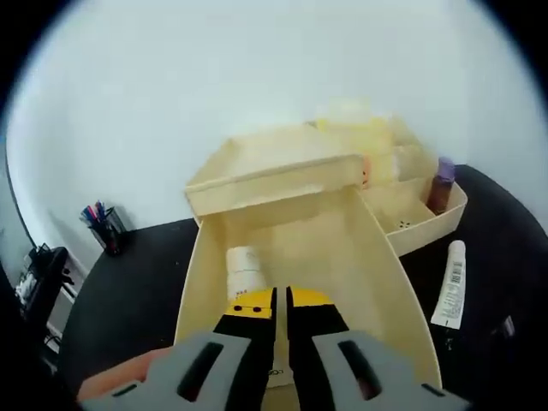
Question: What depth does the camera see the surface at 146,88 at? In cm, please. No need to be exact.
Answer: 22cm.

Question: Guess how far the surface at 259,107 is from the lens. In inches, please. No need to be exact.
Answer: 11in.

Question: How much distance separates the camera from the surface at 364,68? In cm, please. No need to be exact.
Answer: 24cm.

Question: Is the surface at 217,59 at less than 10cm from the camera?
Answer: No.

